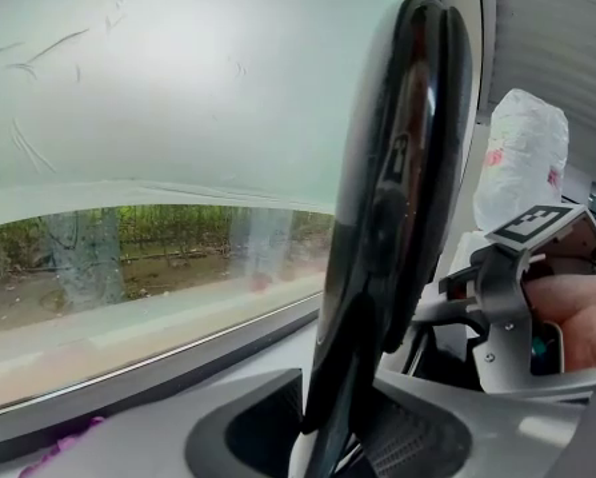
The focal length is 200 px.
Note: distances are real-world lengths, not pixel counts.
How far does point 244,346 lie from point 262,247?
10.84 inches

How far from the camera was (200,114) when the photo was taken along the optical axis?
32.2 centimetres

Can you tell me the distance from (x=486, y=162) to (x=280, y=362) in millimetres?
871

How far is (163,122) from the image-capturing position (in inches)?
11.17

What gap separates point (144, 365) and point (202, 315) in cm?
18.0

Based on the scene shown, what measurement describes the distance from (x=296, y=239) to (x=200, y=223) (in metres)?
0.332

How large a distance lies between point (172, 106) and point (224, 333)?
50.9 centimetres

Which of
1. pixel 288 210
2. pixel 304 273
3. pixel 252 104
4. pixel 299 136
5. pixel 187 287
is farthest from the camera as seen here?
pixel 304 273

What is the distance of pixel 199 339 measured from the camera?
44.9 cm

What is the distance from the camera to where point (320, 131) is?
55.1 centimetres

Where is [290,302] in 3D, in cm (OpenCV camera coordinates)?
(-3.2, 23.0, 71.1)

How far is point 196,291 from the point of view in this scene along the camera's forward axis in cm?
46.0

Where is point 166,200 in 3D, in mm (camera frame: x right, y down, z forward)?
(-228, -70, 327)

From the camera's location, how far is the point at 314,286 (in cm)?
82.5

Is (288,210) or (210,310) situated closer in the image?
(210,310)

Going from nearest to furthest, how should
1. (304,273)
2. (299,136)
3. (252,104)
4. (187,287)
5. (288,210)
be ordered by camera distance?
1. (252,104)
2. (187,287)
3. (299,136)
4. (288,210)
5. (304,273)

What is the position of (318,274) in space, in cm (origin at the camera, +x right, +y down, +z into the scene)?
(8.4, 15.0, 84.1)

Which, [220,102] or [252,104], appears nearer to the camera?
[220,102]

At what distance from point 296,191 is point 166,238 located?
34.1 cm

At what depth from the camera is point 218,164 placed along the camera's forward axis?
380mm

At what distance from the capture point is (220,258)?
494mm

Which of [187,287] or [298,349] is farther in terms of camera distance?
[298,349]

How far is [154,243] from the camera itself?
36.5cm
